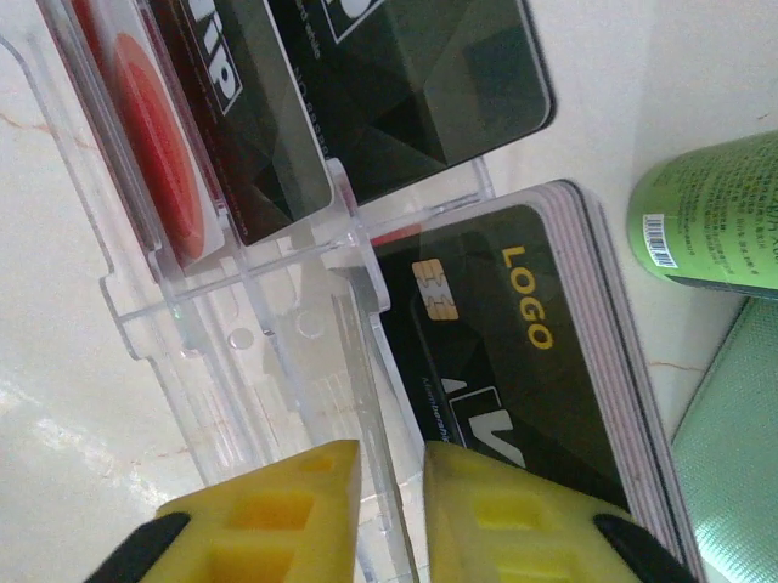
Question: For the fingertips to meet the barcode label @ 659,241, what sideways, vertical and forward/back shift is required?
Answer: 89 millimeters right / 16 millimeters up / 82 millimeters forward

Question: The gripper tips — how far from the LOGO card @ 523,351?
Answer: 38 millimeters

